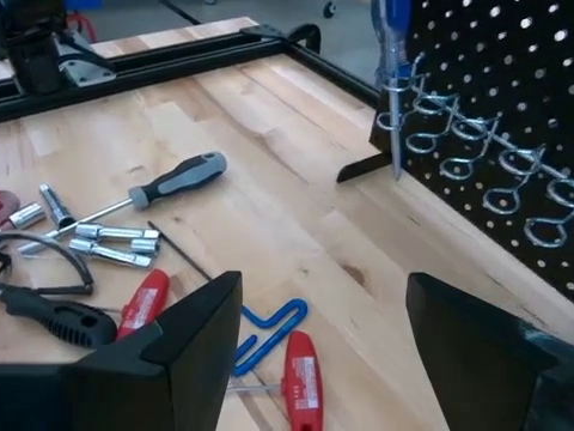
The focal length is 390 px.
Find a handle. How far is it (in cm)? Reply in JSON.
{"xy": [77, 322], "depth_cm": 26.7}
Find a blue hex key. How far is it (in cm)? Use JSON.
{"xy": [297, 304], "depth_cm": 30.8}
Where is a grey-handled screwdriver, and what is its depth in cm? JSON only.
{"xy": [205, 167], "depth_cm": 39.3}
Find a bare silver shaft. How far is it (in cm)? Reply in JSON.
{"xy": [29, 249], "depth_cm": 33.2}
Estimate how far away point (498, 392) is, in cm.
6.7
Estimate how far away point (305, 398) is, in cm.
24.5
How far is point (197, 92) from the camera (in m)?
0.55
